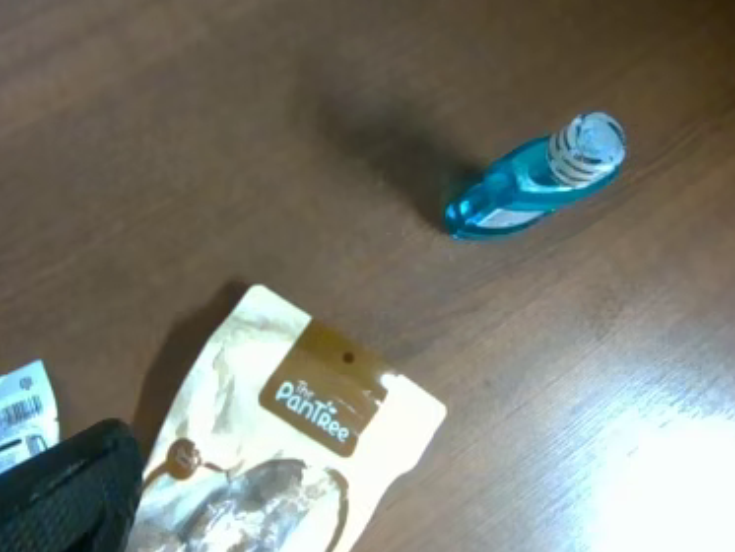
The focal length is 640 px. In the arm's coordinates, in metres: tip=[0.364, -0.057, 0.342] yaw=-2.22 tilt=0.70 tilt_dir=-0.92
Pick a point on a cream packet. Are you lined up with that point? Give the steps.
Cream packet: pixel (298, 428)
Spot straight below the gripper: (332, 396)
Offset right in the image: about -0.020 m
Offset up in the image: about -0.019 m
Image right, in the arm's axes = (cos(yaw), sin(yaw)) = (cos(-2.22), sin(-2.22)) = (-0.605, -0.797)
Image up, in the arm's axes = (-sin(yaw), cos(yaw)) = (0.797, -0.605)
Move = offset right * image right + offset up * image up = -0.020 * (-0.605, -0.797) + (-0.019) * (0.797, -0.605) = (-0.003, 0.027) m
Target = tip + move = (0.364, -0.057) + (-0.003, 0.027) = (0.361, -0.030) m
Length of the move = sqrt((-0.003)^2 + 0.027^2) = 0.027 m
Lined up (within 0.02 m)? 0.027 >= 0.02, so no
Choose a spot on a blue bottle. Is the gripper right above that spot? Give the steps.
Blue bottle: pixel (564, 164)
Spot straight below the gripper: (332, 396)
Offset right in the image: about 0.105 m
Offset up in the image: about 0.118 m
Image right, in the arm's axes = (cos(yaw), sin(yaw)) = (cos(-2.22), sin(-2.22)) = (-0.605, -0.797)
Image up, in the arm's axes = (-sin(yaw), cos(yaw)) = (0.797, -0.605)
Move = offset right * image right + offset up * image up = 0.105 * (-0.605, -0.797) + 0.118 * (0.797, -0.605) = (0.031, -0.155) m
Target = tip + move = (0.364, -0.057) + (0.031, -0.155) = (0.395, -0.212) m
Length of the move = sqrt(0.031^2 + (-0.155)^2) = 0.158 m
Lined up (within 0.02 m)? 0.158 >= 0.02, so no
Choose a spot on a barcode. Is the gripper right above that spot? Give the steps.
Barcode: pixel (26, 409)
Spot straight below the gripper: (332, 396)
Offset right in the image: about -0.179 m
Offset up in the image: about -0.009 m
Image right, in the arm's axes = (cos(yaw), sin(yaw)) = (cos(-2.22), sin(-2.22)) = (-0.605, -0.797)
Image up, in the arm's axes = (-sin(yaw), cos(yaw)) = (0.797, -0.605)
Move = offset right * image right + offset up * image up = -0.179 * (-0.605, -0.797) + (-0.009) * (0.797, -0.605) = (0.101, 0.148) m
Target = tip + move = (0.364, -0.057) + (0.101, 0.148) = (0.465, 0.091) m
Length of the move = sqrt(0.101^2 + 0.148^2) = 0.179 m
Lined up (within 0.02 m)? 0.179 >= 0.02, so no
